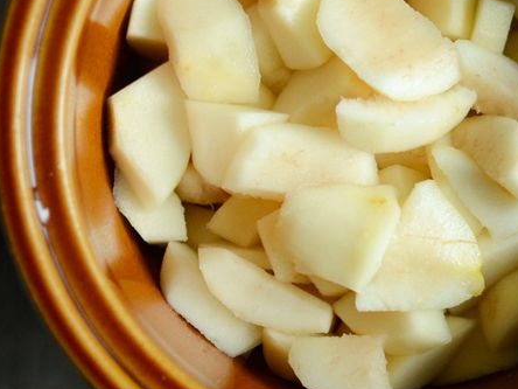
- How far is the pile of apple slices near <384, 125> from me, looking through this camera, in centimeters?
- ~55.8cm
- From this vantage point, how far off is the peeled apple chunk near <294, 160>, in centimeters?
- ~56.1cm
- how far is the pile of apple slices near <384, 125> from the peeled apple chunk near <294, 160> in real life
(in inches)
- ~1.3in
